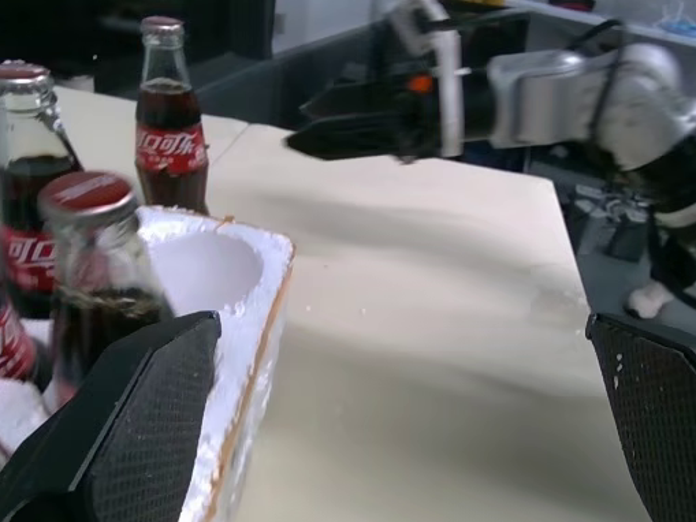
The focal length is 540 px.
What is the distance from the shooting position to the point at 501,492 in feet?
0.979

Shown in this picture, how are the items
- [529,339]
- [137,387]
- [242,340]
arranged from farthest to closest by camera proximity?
[529,339] → [242,340] → [137,387]

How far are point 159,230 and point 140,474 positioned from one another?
0.837ft

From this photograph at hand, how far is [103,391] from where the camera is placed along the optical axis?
6.7 centimetres

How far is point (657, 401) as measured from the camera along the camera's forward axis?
78mm

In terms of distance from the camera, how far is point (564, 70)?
1.105 feet

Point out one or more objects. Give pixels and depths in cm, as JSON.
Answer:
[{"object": "empty well", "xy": [198, 268], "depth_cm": 30.2}]

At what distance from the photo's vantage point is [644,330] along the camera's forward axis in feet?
0.275

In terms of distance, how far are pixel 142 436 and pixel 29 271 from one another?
0.244m

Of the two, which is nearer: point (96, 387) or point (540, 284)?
point (96, 387)

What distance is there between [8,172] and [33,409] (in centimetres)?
11.9

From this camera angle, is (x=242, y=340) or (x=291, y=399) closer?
(x=242, y=340)

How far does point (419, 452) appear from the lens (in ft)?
1.031

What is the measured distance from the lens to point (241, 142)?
654 millimetres

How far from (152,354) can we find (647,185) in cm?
36.0

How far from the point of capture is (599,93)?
0.336m

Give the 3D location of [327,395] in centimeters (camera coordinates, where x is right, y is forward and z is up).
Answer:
(-1.3, 34.2, -8.6)

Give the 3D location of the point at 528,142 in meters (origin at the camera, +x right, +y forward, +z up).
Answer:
(0.120, 0.363, 0.079)
